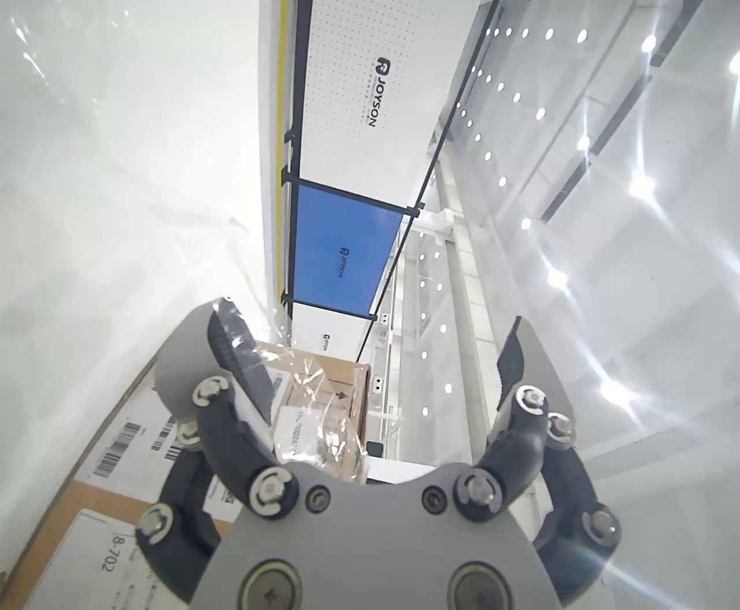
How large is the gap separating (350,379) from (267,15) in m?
1.947

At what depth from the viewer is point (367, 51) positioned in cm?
163.3

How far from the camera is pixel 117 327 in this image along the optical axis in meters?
0.159

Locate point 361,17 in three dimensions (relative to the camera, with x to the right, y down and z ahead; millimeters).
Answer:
(-107, -1691, 1517)

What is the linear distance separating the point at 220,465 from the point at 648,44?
17.859ft

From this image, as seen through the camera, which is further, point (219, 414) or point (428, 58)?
point (428, 58)

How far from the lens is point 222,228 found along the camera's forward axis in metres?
0.254

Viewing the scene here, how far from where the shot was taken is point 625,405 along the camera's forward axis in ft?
11.288

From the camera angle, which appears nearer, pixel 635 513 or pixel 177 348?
pixel 177 348

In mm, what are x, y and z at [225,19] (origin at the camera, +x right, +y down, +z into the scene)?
(-107, -199, 175)

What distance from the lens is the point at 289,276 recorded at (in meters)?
3.039

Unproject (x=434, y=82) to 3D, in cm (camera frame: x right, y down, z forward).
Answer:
(35.5, -143.2, 171.4)

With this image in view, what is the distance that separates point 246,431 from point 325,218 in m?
2.596

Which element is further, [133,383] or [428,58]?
[428,58]

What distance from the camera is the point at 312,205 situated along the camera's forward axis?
241.6cm

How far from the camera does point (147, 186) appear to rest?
0.157 meters

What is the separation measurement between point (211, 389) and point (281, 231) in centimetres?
272.1

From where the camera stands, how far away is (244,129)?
0.246 meters

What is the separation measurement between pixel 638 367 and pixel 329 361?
15.236 feet

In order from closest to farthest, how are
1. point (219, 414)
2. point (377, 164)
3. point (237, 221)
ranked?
point (219, 414), point (237, 221), point (377, 164)

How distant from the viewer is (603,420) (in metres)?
3.670

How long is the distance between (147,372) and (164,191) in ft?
0.425

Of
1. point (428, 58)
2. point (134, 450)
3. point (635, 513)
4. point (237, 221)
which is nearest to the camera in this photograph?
point (134, 450)
